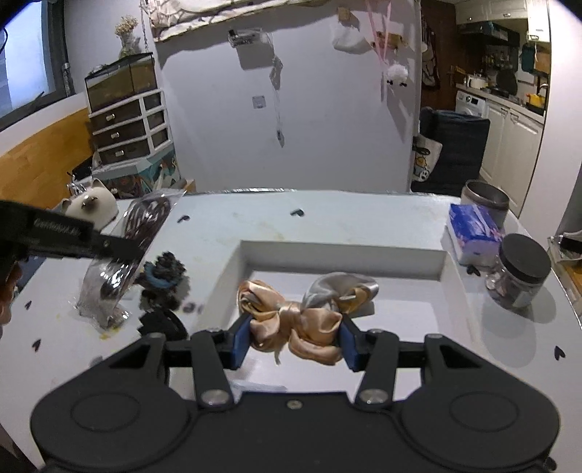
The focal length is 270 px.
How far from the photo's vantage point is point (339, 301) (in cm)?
14.1

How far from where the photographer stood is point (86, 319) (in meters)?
0.360

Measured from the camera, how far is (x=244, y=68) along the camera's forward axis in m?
0.937

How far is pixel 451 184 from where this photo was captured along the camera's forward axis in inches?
46.95

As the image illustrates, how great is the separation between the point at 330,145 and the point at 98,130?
3.640 ft

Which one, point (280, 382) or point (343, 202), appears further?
point (343, 202)

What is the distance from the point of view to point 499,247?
0.327 m

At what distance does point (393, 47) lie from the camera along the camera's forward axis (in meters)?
0.782

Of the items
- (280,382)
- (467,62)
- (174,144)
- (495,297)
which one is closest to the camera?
(280,382)

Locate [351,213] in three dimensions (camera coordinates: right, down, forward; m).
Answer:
(0.110, -0.080, 0.535)

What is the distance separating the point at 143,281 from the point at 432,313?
0.421 m

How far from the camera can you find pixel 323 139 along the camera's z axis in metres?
1.118

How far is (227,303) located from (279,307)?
0.250 metres

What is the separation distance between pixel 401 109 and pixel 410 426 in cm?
120.3

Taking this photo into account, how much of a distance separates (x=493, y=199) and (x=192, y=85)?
123.4 cm

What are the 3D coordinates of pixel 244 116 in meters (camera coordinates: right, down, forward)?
(-0.234, -0.612, 1.091)

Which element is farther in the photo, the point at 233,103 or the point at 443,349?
the point at 233,103

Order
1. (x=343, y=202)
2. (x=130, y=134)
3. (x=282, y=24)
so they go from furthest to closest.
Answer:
(x=130, y=134) > (x=282, y=24) > (x=343, y=202)

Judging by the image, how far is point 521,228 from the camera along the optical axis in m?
0.456

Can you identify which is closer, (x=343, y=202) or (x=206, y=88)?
(x=343, y=202)

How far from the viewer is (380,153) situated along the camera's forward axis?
3.674ft

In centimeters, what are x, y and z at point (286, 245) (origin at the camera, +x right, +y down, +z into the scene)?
(-1.6, -1.0, 40.3)

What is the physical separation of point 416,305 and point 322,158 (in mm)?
968
